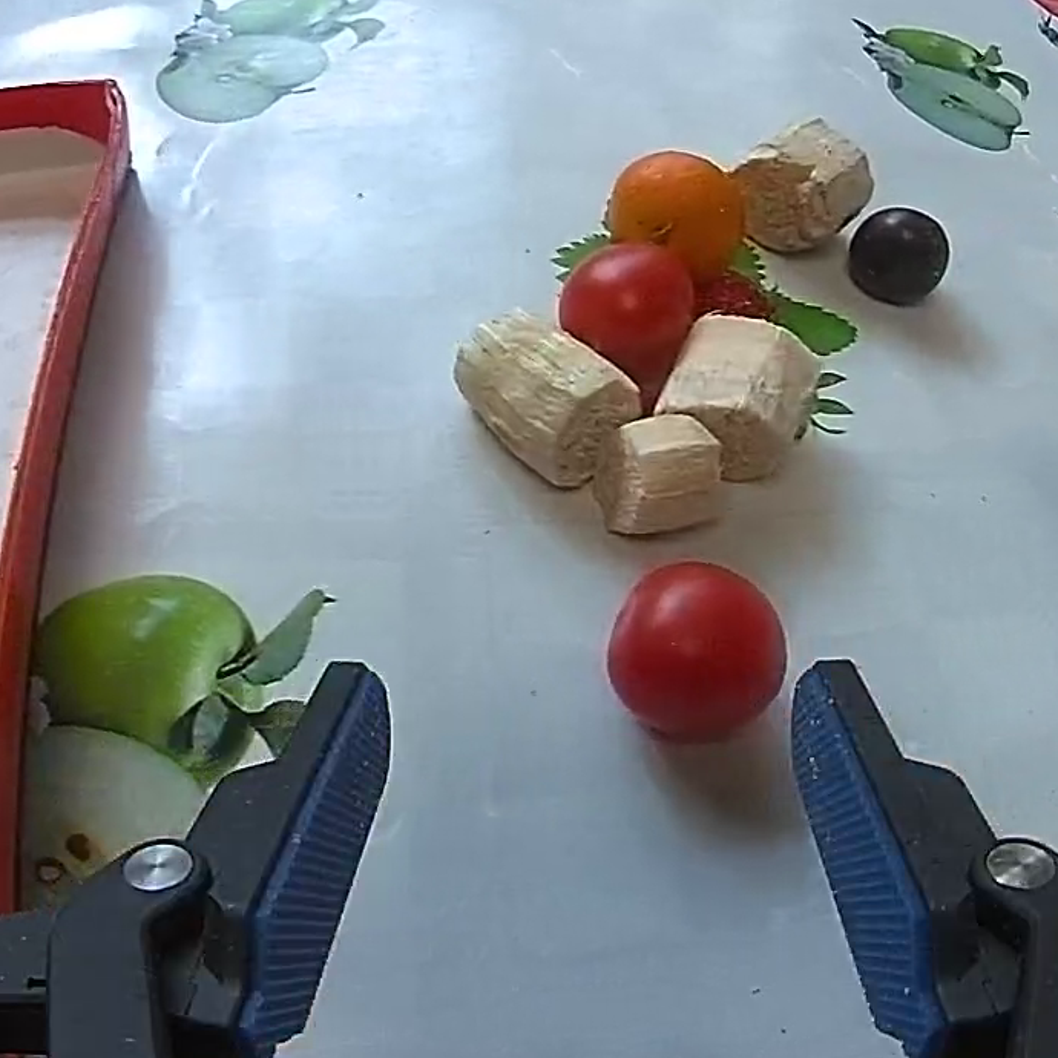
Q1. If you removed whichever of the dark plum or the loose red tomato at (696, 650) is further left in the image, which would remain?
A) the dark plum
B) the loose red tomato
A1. A) the dark plum

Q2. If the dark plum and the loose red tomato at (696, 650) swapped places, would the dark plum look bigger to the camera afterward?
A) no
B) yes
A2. B) yes

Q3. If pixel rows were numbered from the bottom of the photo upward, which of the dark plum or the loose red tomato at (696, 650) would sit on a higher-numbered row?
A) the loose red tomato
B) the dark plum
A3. B) the dark plum

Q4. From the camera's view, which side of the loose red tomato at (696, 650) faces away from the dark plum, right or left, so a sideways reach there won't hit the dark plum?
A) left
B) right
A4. A) left

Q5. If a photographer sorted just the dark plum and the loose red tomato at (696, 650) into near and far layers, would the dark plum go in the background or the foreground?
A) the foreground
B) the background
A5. B) the background

